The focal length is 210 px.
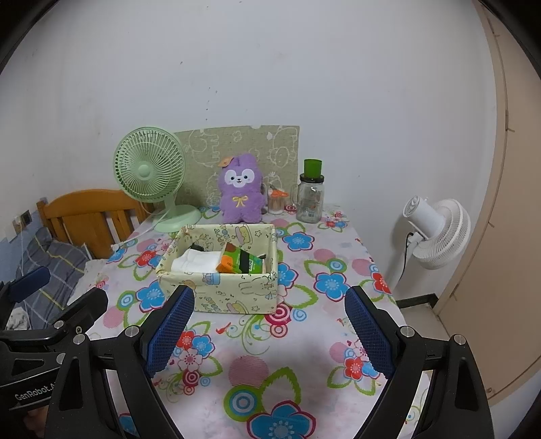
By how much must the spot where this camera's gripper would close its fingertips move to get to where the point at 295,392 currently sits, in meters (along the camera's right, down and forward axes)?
(0.034, 0.183, 0.090)

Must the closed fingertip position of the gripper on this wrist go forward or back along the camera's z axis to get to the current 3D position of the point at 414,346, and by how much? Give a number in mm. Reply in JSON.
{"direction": "back", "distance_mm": 71}

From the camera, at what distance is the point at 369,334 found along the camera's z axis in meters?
0.08

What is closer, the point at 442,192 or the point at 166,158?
the point at 166,158

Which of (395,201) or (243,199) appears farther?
(395,201)

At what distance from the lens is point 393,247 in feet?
2.77

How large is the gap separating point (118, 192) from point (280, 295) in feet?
2.41

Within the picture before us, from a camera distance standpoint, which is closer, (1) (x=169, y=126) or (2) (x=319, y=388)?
(2) (x=319, y=388)

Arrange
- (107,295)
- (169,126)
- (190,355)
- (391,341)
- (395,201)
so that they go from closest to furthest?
(391,341), (190,355), (107,295), (169,126), (395,201)

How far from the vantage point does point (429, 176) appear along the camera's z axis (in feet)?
2.19

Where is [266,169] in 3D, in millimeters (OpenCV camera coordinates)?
(-8, -208, 682)

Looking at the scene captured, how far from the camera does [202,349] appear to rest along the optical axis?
278mm

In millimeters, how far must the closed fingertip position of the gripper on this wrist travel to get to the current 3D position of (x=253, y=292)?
186

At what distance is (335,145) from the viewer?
635mm

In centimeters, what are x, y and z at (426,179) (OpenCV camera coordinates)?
(66.5, -22.1, 67.4)

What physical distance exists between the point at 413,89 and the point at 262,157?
0.65m

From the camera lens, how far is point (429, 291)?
1.05 meters

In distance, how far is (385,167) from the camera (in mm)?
663

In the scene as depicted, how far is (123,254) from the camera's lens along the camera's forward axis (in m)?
0.49

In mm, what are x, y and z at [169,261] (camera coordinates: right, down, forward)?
(-176, 53, 336)

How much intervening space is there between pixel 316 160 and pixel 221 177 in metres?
0.29

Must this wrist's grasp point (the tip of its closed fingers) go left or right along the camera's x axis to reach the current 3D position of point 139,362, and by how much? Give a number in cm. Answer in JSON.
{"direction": "left", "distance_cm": 4.8}

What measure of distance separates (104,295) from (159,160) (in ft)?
1.45

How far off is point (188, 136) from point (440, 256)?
3.100 feet

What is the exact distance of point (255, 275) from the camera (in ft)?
0.96

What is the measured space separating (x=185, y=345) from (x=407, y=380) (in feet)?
1.07

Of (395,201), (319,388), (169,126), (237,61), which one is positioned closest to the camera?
(319,388)
